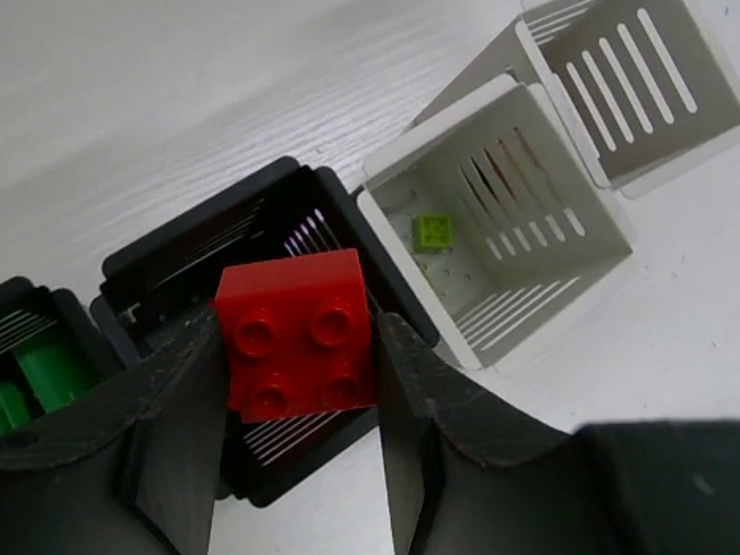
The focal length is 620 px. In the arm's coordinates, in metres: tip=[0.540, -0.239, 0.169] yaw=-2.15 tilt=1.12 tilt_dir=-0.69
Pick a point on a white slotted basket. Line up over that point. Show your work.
White slotted basket: at (539, 234)
Spot straight below the gripper: (301, 322)
Gap right in the picture ~ 0.121 m
Gap up in the picture ~ 0.049 m
Picture right, in the arm's axes = (cos(yaw), sin(yaw)) = (cos(-2.15), sin(-2.15)) = (-0.547, -0.837)
Picture up, in the arm's axes = (-sin(yaw), cos(yaw)) = (0.837, -0.547)
Move = gap right * picture right + gap up * picture up = 0.121 * (-0.547, -0.837) + 0.049 * (0.837, -0.547) = (-0.025, -0.128) m
New position = tip + move = (0.540, -0.239) + (-0.025, -0.128) = (0.515, -0.367) m
Length of the move = sqrt((-0.025)**2 + (-0.128)**2) = 0.130 m
Lined up already (within 0.02 m)? 0.130 >= 0.02, so no
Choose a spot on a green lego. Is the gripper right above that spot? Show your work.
Green lego: at (432, 230)
Spot straight below the gripper: (301, 322)
Gap right in the picture ~ 0.090 m
Gap up in the picture ~ 0.061 m
Picture right, in the arm's axes = (cos(yaw), sin(yaw)) = (cos(-2.15), sin(-2.15)) = (-0.547, -0.837)
Picture up, in the arm's axes = (-sin(yaw), cos(yaw)) = (0.837, -0.547)
Move = gap right * picture right + gap up * picture up = 0.090 * (-0.547, -0.837) + 0.061 * (0.837, -0.547) = (0.002, -0.109) m
New position = tip + move = (0.540, -0.239) + (0.002, -0.109) = (0.542, -0.348) m
Length of the move = sqrt(0.002**2 + (-0.109)**2) = 0.109 m
Lined up (within 0.02 m)? 0.109 >= 0.02, so no
